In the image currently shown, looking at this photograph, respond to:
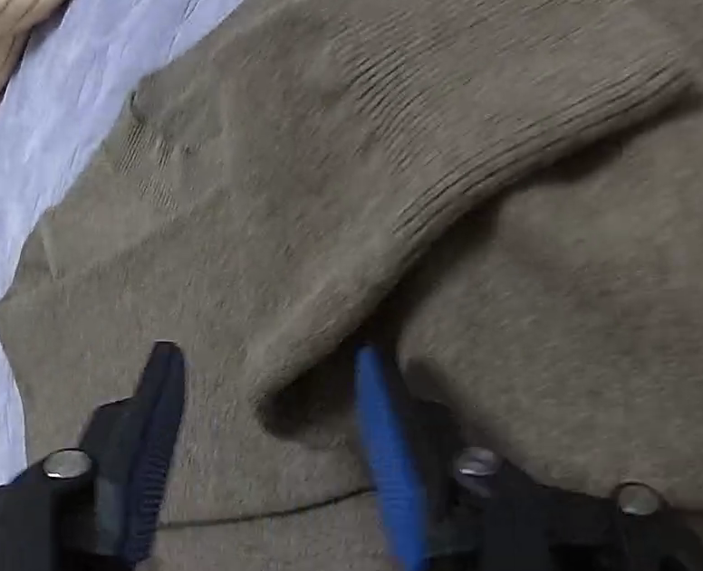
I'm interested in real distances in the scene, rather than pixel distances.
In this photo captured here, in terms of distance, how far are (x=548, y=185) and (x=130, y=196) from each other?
19.8cm

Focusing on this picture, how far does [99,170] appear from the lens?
0.867 feet

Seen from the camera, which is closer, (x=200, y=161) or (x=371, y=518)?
(x=371, y=518)

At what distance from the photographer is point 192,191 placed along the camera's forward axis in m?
0.216

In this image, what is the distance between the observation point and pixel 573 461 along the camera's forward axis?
0.111 m

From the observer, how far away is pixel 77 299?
0.864 ft

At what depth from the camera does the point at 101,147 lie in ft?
0.872

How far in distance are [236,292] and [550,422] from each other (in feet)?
0.382

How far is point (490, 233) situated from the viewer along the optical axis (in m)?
0.126

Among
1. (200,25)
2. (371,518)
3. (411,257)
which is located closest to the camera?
(411,257)

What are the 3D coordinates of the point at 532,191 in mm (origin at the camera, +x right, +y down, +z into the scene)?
(41, -20, 118)

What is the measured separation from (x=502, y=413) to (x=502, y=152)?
5.8cm

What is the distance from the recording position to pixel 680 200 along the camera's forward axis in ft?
0.328

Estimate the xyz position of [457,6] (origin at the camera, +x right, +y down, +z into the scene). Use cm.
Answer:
(3.0, -7.1, 13.0)

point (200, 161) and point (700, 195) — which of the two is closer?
point (700, 195)

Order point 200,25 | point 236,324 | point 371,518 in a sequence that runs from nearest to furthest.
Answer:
point 371,518
point 236,324
point 200,25

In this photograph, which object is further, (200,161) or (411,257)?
(200,161)

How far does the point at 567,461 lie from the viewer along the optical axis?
112mm

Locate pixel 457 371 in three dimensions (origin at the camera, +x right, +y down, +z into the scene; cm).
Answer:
(2.5, 2.0, 12.9)

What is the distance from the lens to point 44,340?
0.922ft

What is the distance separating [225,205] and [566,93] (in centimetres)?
13.2

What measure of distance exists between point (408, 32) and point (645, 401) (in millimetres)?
107

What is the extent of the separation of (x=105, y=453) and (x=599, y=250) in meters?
0.101
